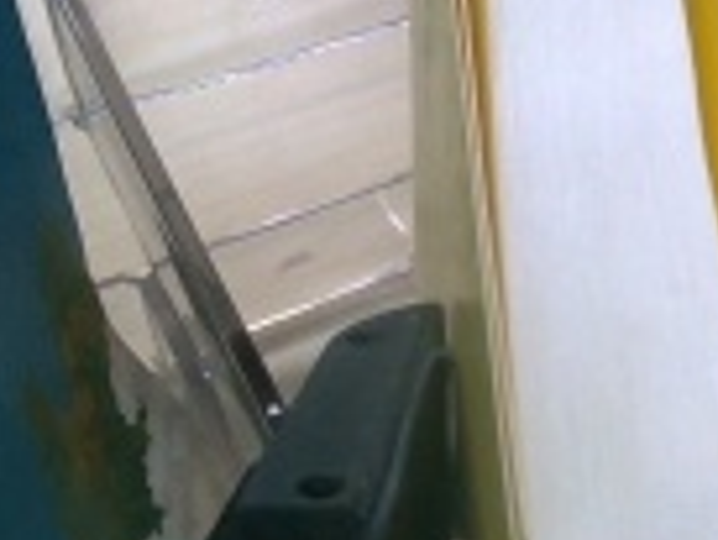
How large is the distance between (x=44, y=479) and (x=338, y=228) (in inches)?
6.23

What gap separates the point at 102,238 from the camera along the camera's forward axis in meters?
0.35

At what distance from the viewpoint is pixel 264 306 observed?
338 millimetres

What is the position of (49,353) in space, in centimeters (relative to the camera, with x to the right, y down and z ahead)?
(-5.8, 1.7, 23.3)

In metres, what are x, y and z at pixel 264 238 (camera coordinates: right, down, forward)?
(-0.027, -0.009, 0.352)

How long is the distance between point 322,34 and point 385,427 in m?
0.19

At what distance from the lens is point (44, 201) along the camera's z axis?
0.23 meters

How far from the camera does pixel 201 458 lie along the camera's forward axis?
0.31m

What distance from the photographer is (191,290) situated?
0.18 meters

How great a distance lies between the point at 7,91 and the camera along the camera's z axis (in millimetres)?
208

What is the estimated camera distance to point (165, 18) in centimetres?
23.6

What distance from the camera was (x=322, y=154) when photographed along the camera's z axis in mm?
370

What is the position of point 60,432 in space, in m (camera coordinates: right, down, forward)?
(-0.056, 0.031, 0.230)

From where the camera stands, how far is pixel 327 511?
73 mm
